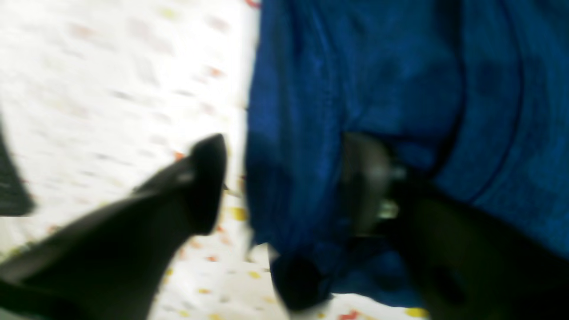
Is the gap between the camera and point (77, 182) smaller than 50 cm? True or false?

True.

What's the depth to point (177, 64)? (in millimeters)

154

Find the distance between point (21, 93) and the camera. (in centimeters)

21.8

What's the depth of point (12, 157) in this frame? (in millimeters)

262

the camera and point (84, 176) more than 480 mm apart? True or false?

False.

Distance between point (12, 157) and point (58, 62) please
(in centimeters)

16.5

